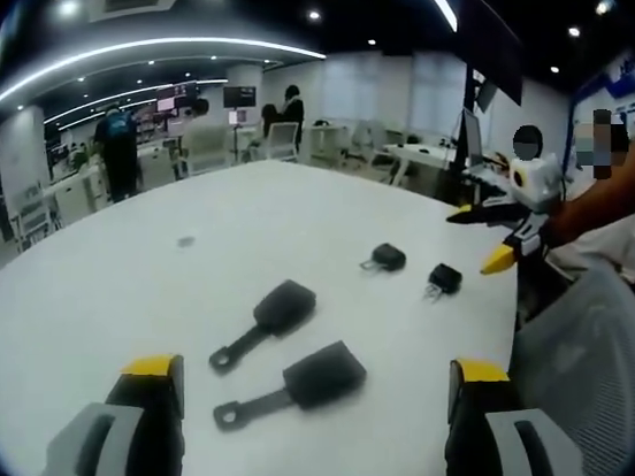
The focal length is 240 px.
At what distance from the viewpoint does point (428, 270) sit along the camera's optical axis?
40.0 centimetres

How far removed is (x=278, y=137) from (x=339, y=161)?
172.2cm

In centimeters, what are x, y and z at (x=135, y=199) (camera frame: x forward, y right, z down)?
(71.7, -68.0, -15.1)

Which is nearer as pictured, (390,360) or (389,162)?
(390,360)

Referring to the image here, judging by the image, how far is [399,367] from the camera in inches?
9.28

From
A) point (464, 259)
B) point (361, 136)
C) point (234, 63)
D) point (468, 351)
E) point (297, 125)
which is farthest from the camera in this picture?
point (234, 63)

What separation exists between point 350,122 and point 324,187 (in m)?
4.592

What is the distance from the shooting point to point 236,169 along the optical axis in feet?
3.330

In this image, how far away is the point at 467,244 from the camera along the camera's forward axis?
492 millimetres

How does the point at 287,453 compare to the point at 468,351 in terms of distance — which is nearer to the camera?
the point at 287,453

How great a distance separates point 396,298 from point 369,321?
0.065m

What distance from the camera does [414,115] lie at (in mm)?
3916

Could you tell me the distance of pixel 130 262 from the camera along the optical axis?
0.381m

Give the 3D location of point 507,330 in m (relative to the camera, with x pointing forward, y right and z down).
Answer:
(0.264, 0.288, 0.136)

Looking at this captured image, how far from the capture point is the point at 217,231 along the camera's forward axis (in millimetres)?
499

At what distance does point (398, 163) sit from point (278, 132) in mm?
1480

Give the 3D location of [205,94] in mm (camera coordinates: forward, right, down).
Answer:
(4695, -2680, -3496)

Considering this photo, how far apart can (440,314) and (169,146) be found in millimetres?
3449

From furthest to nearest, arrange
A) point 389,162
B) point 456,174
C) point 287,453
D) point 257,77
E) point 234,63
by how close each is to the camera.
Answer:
point 257,77 → point 234,63 → point 389,162 → point 456,174 → point 287,453

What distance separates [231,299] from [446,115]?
15.243ft

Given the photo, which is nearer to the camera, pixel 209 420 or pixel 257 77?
pixel 209 420

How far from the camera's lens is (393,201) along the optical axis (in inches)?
27.67

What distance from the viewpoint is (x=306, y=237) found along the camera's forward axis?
489 millimetres
